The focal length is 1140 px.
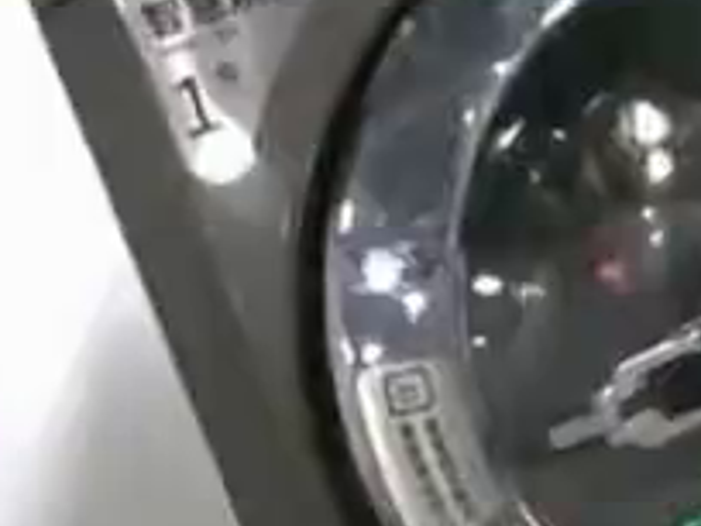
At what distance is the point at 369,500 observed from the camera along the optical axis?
64.5 cm

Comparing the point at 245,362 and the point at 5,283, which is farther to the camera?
the point at 5,283

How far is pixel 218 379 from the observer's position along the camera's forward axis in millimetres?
679

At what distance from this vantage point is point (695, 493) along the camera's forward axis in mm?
661

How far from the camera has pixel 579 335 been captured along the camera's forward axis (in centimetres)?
68.7

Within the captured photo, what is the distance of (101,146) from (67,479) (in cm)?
84.9

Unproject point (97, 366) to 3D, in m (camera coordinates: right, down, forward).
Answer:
(-0.297, 0.130, 1.501)

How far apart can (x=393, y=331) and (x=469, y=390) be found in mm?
54

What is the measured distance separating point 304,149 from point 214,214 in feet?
0.20

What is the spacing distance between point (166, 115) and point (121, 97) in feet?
0.10

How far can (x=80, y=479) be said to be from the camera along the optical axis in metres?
1.47

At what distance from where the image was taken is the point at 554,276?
2.279ft

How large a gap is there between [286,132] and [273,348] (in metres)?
0.12

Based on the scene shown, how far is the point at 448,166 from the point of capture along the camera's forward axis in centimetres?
66.6

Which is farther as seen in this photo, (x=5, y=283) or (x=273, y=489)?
(x=5, y=283)

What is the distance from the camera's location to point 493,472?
0.64 meters

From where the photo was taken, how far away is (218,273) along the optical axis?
0.68 meters

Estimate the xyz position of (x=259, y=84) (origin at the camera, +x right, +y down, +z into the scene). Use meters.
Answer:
(-0.047, -0.100, 0.689)

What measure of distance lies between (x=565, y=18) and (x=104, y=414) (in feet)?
3.17

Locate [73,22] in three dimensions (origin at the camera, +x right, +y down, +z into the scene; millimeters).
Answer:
(-150, -134, 721)
